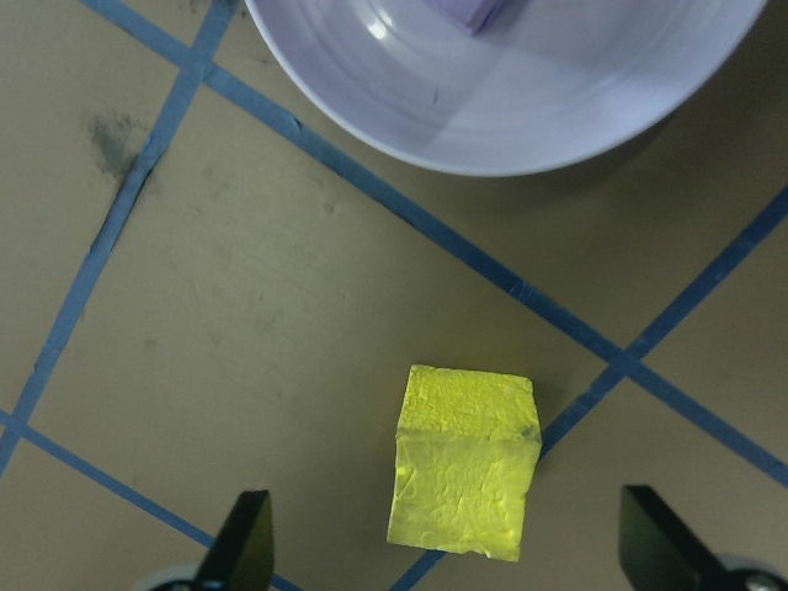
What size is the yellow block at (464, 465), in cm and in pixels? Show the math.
Physical size ~ 8.1 cm
Endpoints: (452, 551), (478, 372)
Size in the image = sqrt((478 - 452)**2 + (551 - 372)**2) = 181 px
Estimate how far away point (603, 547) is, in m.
0.31
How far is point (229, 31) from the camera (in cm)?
24.2
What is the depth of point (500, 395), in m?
0.26
